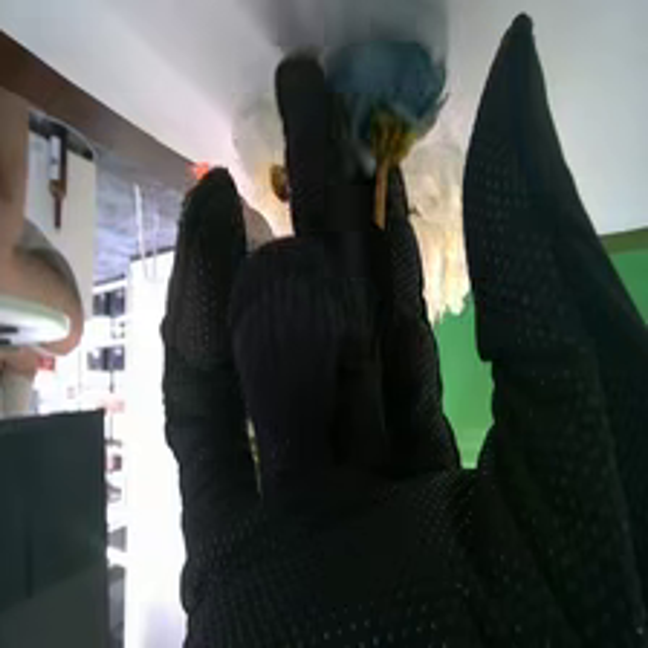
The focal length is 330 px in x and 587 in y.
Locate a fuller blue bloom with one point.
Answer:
(389, 79)

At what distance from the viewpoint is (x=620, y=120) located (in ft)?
0.462

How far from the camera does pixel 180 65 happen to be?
0.116m
